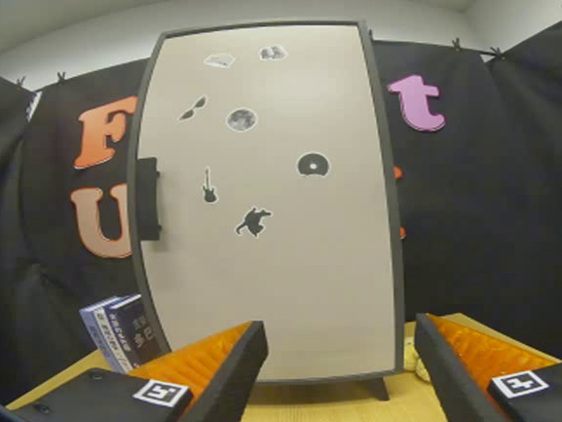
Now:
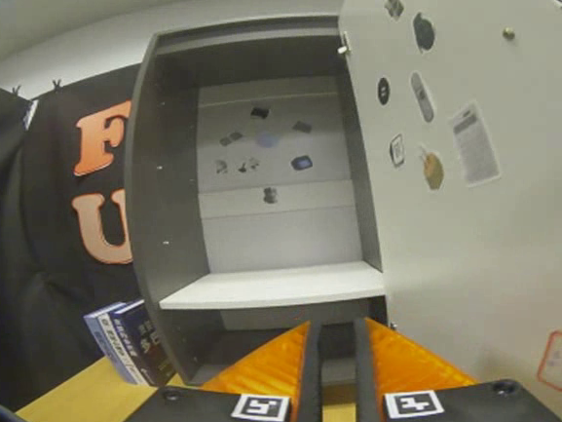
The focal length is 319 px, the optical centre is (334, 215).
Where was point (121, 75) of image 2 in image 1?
[125, 70]
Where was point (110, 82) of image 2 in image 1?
[114, 77]
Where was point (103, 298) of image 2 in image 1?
[99, 292]
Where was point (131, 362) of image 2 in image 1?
[124, 356]
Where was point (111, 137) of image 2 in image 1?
[113, 132]
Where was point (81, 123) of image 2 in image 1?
[83, 116]
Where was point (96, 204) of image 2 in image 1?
[95, 198]
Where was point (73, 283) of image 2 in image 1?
[68, 276]
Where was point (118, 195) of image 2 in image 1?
[117, 190]
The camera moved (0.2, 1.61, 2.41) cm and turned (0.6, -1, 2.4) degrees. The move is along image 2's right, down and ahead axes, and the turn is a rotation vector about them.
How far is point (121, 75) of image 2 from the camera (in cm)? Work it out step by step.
Same point in image 1: (125, 70)
Lens distortion: too large to triangulate
Depth by eye ≈ 103.8 cm
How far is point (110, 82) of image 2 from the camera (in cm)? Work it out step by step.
Same point in image 1: (114, 77)
Lens distortion: too large to triangulate
Depth by eye ≈ 102.6 cm
